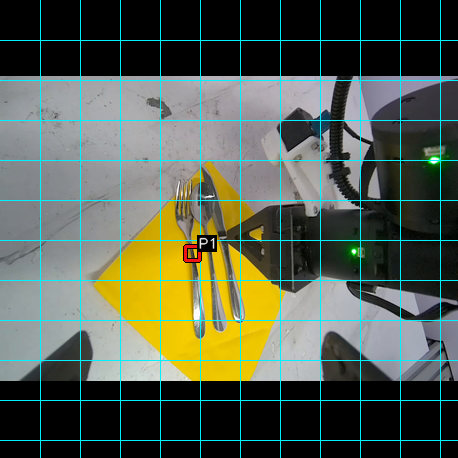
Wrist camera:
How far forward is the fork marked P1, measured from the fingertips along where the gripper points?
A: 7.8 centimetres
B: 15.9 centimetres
B: 15.9 centimetres
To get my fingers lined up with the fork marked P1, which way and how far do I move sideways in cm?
left: 1.7 centimetres
